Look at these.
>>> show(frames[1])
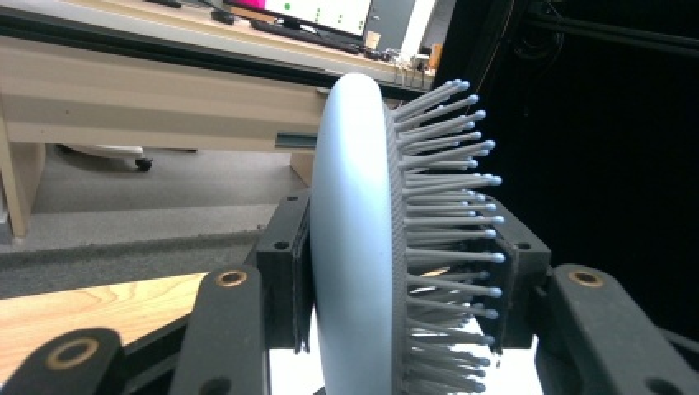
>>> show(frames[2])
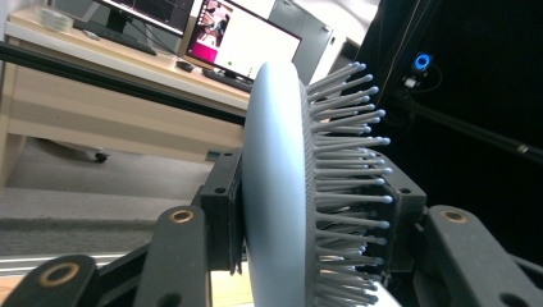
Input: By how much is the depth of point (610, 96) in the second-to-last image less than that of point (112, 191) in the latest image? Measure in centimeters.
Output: 42.2 centimeters
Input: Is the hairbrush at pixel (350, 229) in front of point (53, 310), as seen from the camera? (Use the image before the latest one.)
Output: Yes
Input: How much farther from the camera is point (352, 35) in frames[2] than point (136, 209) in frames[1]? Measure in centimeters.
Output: 375.8 centimeters
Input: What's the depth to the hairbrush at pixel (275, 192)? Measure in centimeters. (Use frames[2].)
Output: 7.4 centimeters
